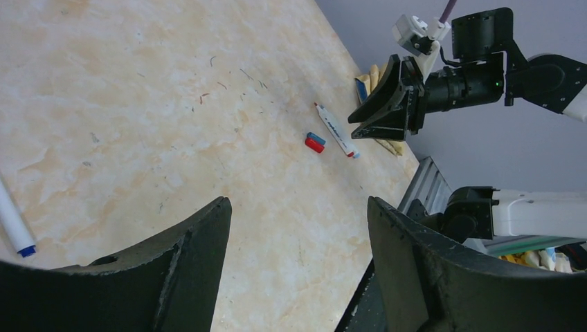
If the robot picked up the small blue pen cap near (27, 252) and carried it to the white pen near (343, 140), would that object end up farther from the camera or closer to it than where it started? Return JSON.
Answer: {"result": "farther"}
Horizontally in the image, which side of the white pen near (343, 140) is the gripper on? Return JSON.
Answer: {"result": "left"}
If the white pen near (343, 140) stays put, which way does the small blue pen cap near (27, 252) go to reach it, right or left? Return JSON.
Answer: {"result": "right"}
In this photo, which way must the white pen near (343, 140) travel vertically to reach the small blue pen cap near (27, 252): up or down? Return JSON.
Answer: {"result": "down"}
